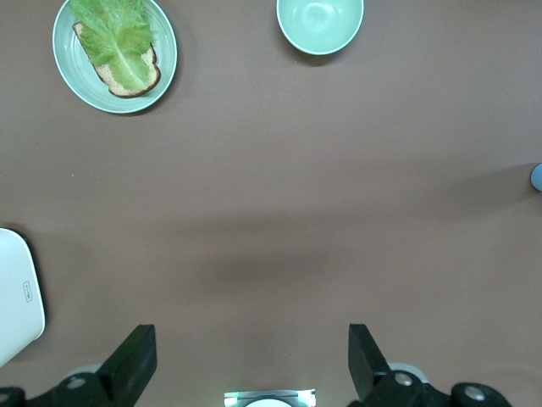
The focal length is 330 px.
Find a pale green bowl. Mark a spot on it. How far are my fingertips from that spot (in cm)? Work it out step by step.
Where the fingertips would meet: at (253, 331), depth ≈ 16.4 cm
Pale green bowl: at (318, 27), depth ≈ 54.2 cm
Ahead = object depth − fingertip depth = 54.2 − 16.4 = 37.8 cm
Right of the fingertips ≈ 8.5 cm
Down from the fingertips ≈ -36.0 cm
Distance = √(ahead² + right² + down²) = √(37.8² + 8.5² + (-36.0)²) = 52.9 cm
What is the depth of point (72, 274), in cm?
63.6
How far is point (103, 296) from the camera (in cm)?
64.8
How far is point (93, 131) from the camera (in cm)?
58.1
